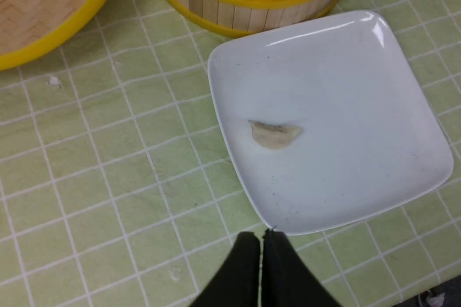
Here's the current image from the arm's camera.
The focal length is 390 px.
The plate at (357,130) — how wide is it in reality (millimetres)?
235 millimetres

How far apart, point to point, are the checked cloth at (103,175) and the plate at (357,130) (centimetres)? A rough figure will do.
28 centimetres

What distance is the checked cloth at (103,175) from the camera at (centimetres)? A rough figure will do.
40 centimetres

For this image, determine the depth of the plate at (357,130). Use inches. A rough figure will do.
17 inches

